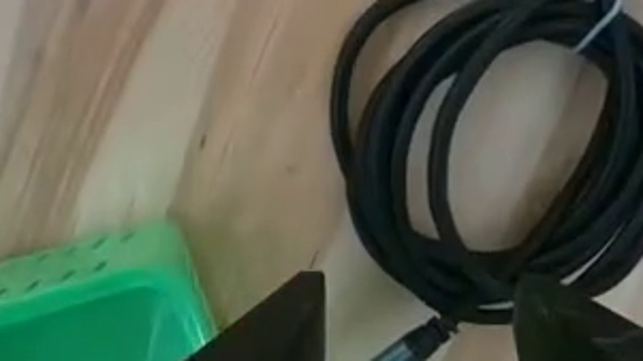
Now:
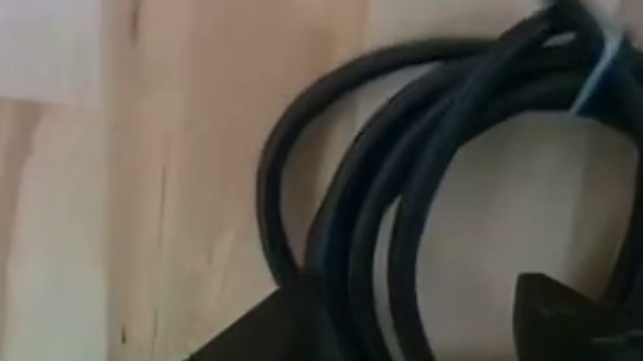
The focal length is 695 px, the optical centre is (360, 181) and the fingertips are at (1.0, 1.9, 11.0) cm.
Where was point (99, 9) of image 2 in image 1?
out of view
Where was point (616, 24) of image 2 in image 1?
out of view
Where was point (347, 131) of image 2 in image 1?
[415, 28]
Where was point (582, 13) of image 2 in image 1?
out of view
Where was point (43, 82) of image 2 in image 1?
out of view
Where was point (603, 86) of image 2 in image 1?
[600, 36]
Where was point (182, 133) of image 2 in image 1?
out of view
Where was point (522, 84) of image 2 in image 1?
[549, 18]
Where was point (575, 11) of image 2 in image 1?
out of view
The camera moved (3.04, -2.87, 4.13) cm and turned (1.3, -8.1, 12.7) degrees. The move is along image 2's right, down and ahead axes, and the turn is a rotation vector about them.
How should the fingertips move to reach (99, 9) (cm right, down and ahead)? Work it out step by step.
Match in image 1: out of view, so can't triangulate
Depth ≈ 11.3 cm
Right of the camera = (x - centre x) · depth / focal length = (99 - 360) · 11.3 / 695 = -4.2 cm
Down from the camera = (y - centre y) · depth / focal length = (9 - 181) · 11.3 / 695 = -2.8 cm
Offset = (right, down, depth) - fingertips = (-4.2, -2.8, 11.3) - (1.0, 1.9, 11.0) = (-5.2, -4.7, 0.3) cm
Between the fingers? no
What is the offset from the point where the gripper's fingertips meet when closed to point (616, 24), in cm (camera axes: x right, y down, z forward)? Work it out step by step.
Match in image 1: out of view, so can't triangulate
Depth ≈ 12.1 cm
Right of the camera = (x - centre x) · depth / focal length = (616 - 360) · 12.1 / 695 = 4.5 cm
Down from the camera = (y - centre y) · depth / focal length = (24 - 181) · 12.1 / 695 = -2.7 cm
Offset = (right, down, depth) - fingertips = (4.5, -2.7, 12.1) - (1.0, 1.9, 11.0) = (3.5, -4.6, 1.1) cm
Between the fingers? no
